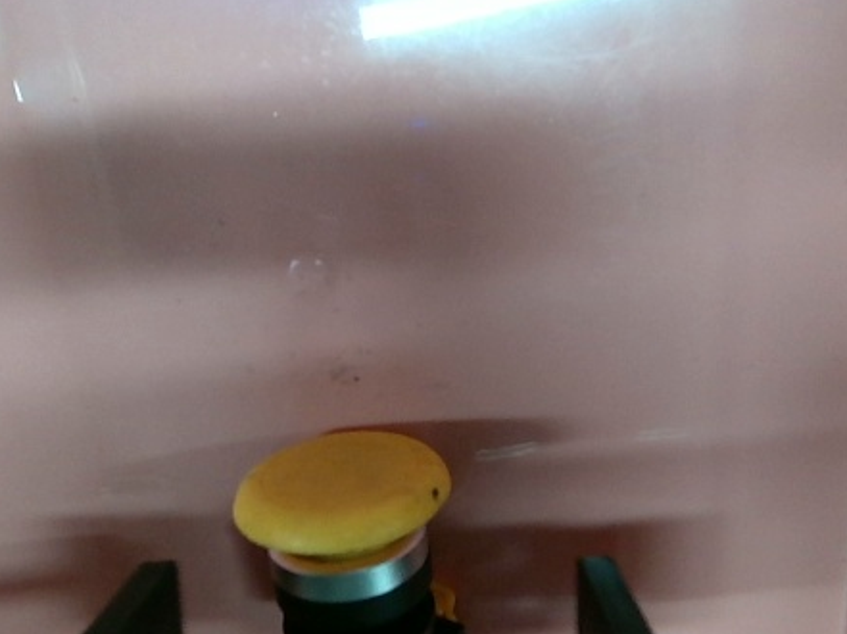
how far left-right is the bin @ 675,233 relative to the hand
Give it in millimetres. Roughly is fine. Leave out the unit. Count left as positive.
-58
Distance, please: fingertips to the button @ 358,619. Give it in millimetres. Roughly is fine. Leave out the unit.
33
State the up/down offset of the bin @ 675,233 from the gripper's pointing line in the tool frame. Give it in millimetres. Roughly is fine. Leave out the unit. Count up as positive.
+77
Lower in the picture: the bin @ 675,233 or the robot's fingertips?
the robot's fingertips
